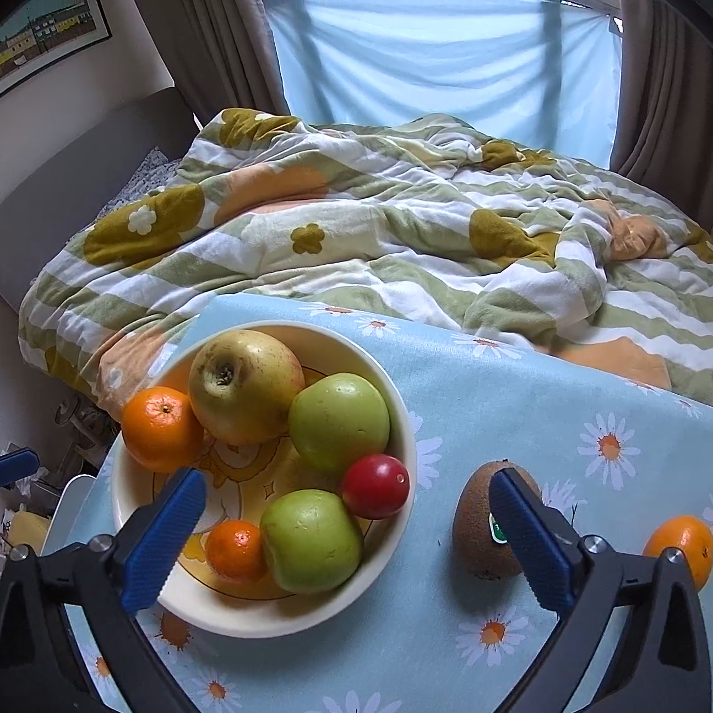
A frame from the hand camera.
If this photo were flipped vertically, top to bottom, would the kiwi at (x=482, y=529) be on the left or right side of the red fruit at (x=375, y=486)? Answer: right
Suppose the camera were aimed squarely at the big yellow apple at (x=245, y=386). Which way, left or right, should it pan to center the red fruit at (x=375, y=486)? Answer: right
If the robot shifts sideways to the camera's right, does it go toward or away from the kiwi at (x=482, y=529)? Answer: toward
The big yellow apple at (x=245, y=386) sits toward which compass direction, east or west, if this photo was taken with the camera level and looking north? Answer: west
